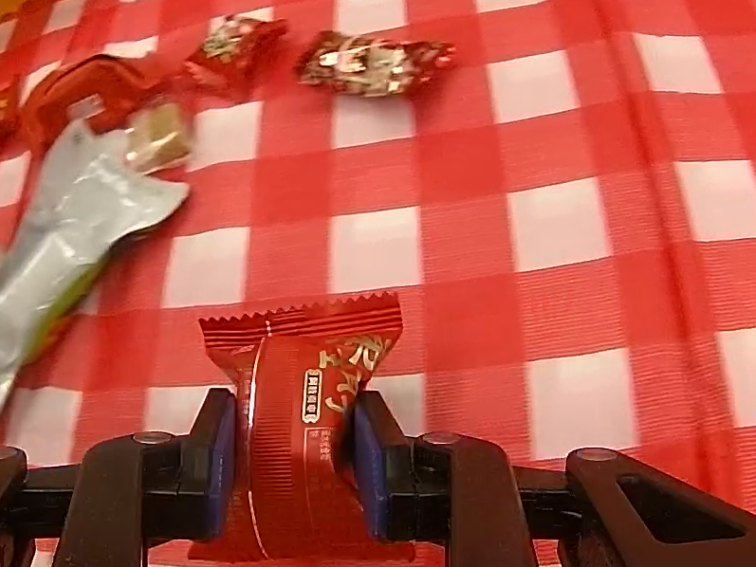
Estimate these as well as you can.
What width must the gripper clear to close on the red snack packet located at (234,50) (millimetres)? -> 23mm
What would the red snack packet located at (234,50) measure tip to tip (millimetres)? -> 33mm
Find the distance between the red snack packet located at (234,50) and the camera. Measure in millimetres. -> 265mm
